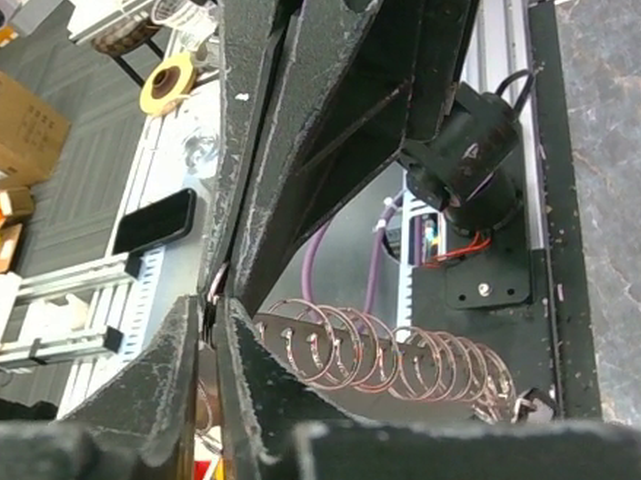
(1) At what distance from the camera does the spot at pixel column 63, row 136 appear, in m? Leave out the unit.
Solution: 3.054
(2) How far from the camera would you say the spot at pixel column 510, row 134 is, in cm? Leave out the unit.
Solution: 50.6
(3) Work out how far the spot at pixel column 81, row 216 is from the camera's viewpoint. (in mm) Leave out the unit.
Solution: 2580
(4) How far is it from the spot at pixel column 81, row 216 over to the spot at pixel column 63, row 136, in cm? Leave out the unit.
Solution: 70.2
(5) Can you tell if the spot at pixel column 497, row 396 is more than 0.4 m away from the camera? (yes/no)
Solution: yes
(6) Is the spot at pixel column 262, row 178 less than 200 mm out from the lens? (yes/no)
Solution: yes
